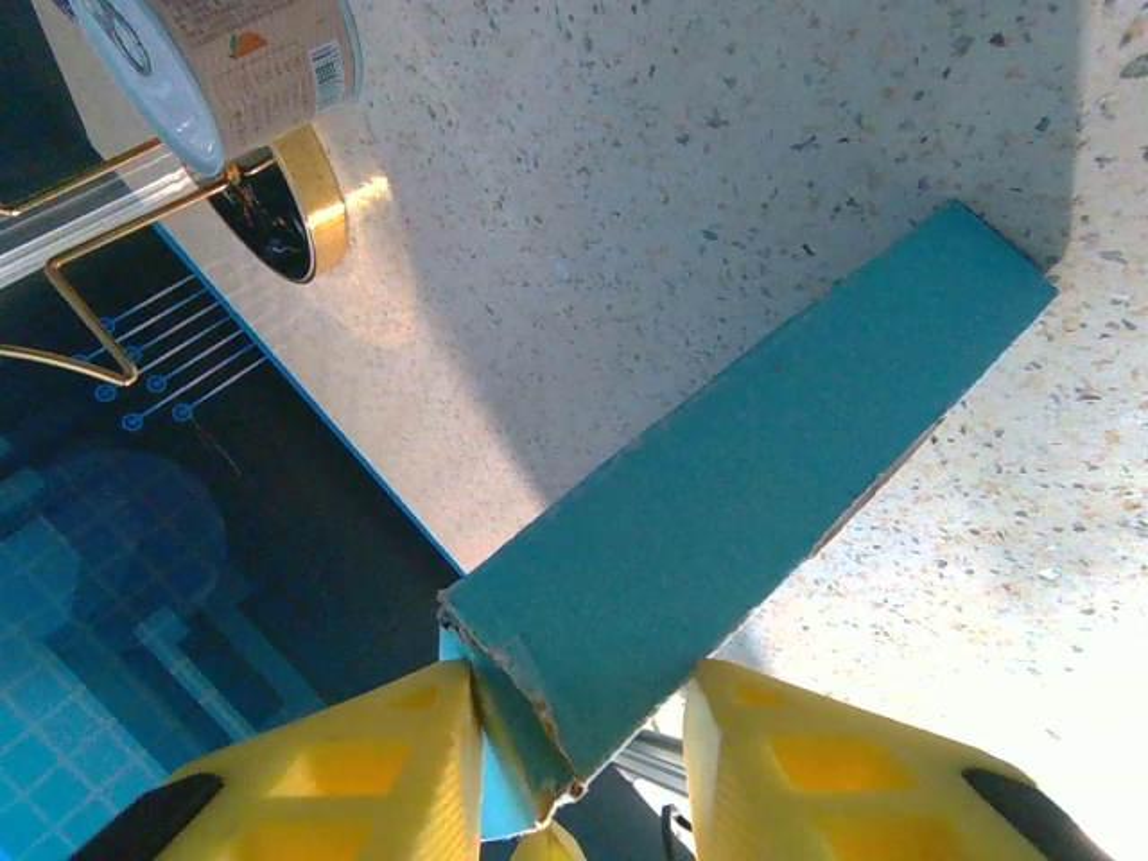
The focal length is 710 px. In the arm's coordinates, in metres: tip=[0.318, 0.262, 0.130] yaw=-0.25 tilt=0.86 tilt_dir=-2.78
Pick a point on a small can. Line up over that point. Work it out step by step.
Small can: at (221, 76)
Spot straight below the gripper: (587, 698)
Error right in the image ~ -0.218 m
Error up in the image ~ -0.006 m (measured in the arm's xy plane; from this camera angle, the point appears above the landing spot)
Image right, in the arm's axes = (cos(yaw), sin(yaw)) = (cos(-0.25), sin(-0.25)) = (0.969, -0.247)
Image up, in the arm's axes = (-sin(yaw), cos(yaw)) = (0.247, 0.969)
Move = error right * image right + error up * image up = -0.218 * (0.969, -0.247) + (-0.006) * (0.247, 0.969) = (-0.213, 0.048) m
New position = tip + move = (0.318, 0.262) + (-0.213, 0.048) = (0.105, 0.310) m
Distance to move = sqrt((-0.213)**2 + 0.048**2) = 0.218 m
Lined up before the move (within 0.02 m)? 0.218 >= 0.02, so no
